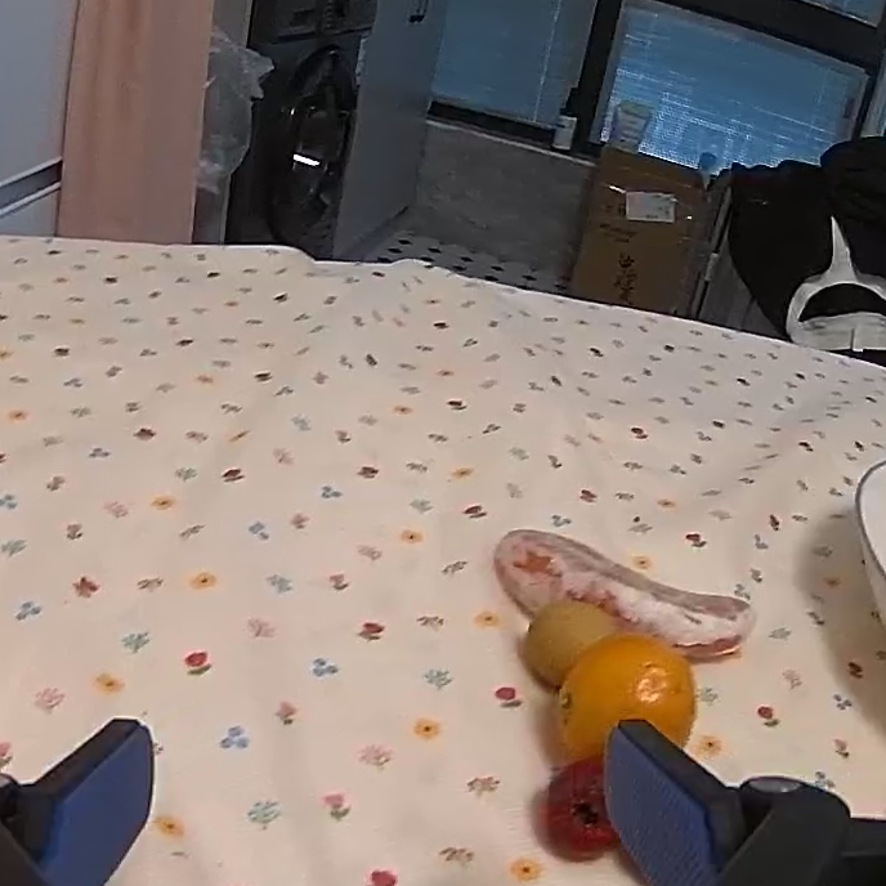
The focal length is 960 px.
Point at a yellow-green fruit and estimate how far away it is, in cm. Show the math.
Location: (568, 627)
Edges: (528, 666), (595, 606)
Span in pixels = sqrt((595 - 528)**2 + (666 - 606)**2) = 90 px
True span ~ 2.6 cm
Distance = focal length * true span / span in pixels = 960 * 2.6 / 90 = 27.7 cm
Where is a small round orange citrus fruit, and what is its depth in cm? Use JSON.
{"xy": [618, 680], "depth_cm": 23.6}
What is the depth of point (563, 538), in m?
0.323
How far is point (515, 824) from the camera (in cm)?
23.4
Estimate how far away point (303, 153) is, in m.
1.837
